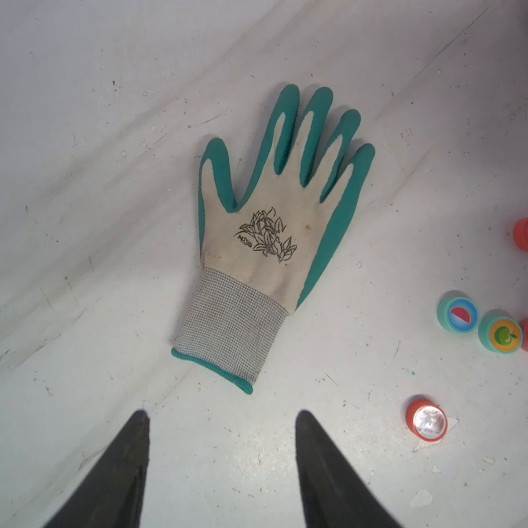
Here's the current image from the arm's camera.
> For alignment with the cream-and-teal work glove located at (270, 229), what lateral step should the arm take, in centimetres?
3.6 cm to the right
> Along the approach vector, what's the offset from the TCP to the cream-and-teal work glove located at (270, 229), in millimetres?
158 mm
